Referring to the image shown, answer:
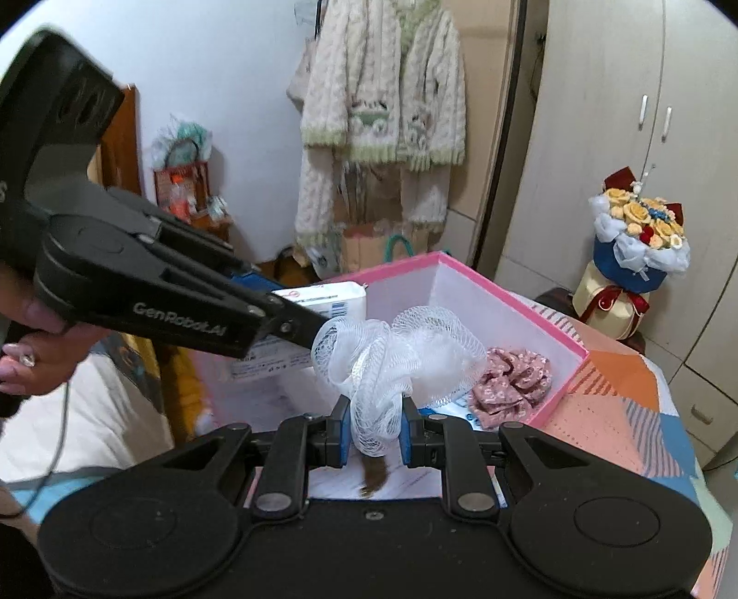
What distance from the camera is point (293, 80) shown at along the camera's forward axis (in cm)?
119.8

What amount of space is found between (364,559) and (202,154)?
1.440 m

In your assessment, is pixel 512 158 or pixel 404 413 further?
pixel 512 158

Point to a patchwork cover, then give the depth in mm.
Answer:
(613, 396), 343 mm

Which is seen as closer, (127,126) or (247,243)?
(127,126)

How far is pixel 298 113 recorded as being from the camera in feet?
4.362

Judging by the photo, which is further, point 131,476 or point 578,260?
point 578,260

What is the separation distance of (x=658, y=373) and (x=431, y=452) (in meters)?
0.565

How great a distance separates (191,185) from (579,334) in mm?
1248

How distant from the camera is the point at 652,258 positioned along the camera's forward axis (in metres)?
0.518

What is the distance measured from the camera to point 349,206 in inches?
61.68

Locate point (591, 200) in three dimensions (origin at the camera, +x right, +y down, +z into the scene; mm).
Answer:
(469, -270, 597)

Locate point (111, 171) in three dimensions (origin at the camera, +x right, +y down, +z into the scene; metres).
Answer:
(-1.022, -0.603, 0.949)

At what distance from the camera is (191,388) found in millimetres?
1116

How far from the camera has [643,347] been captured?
723 mm

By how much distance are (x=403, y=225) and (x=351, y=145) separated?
1.250 ft

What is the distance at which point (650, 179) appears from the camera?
622 millimetres

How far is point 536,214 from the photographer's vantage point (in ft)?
3.028

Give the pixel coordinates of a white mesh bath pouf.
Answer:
(391, 355)
